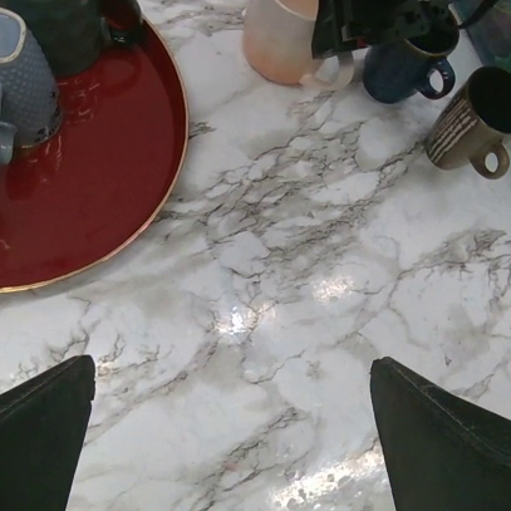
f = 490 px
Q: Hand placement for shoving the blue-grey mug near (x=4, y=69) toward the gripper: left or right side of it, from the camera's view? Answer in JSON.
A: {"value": "left"}
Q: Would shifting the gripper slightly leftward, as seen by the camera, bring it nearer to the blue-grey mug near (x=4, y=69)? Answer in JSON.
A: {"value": "yes"}
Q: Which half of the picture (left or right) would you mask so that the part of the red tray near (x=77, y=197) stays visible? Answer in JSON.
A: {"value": "right"}
